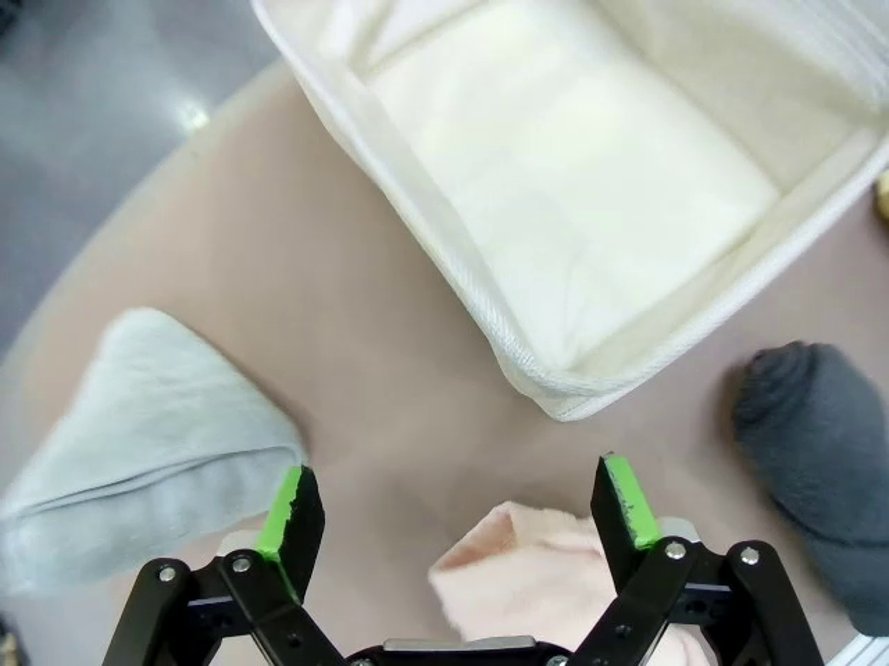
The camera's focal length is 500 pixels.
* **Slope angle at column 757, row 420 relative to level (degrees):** 58
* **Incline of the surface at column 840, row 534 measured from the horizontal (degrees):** 38
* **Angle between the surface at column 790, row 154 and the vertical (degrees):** 0
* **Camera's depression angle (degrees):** 77
